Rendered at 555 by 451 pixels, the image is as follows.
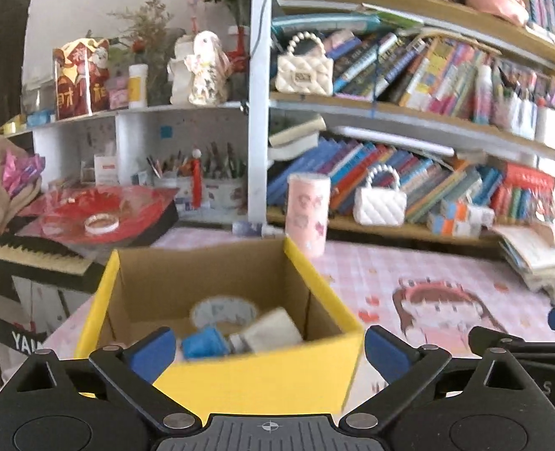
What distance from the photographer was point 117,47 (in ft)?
2.592

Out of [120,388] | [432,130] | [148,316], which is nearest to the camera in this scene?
[120,388]

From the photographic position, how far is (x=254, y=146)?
2.224 feet

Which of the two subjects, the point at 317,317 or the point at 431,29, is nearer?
the point at 317,317

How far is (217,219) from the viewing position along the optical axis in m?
0.819

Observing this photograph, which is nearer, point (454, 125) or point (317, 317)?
point (317, 317)

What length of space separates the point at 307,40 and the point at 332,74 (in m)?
0.099

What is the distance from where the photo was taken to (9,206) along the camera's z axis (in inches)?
27.07

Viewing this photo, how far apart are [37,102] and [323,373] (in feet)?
3.986

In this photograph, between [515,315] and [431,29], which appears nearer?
[515,315]

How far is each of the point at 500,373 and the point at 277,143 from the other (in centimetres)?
69.4

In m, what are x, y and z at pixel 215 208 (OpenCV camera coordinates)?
(-0.176, -0.049, 0.872)

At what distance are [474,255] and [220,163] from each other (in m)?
0.765

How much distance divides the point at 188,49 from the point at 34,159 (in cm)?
69.5

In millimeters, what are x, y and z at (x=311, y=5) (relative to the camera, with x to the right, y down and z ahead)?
(87, -567, 650)

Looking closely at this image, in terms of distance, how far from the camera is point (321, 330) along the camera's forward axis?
31.6cm

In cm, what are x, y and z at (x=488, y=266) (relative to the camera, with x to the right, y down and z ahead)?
(52.0, 8.9, 63.6)

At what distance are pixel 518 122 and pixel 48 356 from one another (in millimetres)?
863

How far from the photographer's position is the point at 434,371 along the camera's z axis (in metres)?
0.074

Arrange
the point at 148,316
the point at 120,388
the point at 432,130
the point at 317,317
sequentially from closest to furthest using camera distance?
the point at 120,388, the point at 317,317, the point at 148,316, the point at 432,130

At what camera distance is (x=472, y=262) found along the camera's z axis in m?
0.653

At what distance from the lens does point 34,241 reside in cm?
56.2

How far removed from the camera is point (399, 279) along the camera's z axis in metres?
0.565
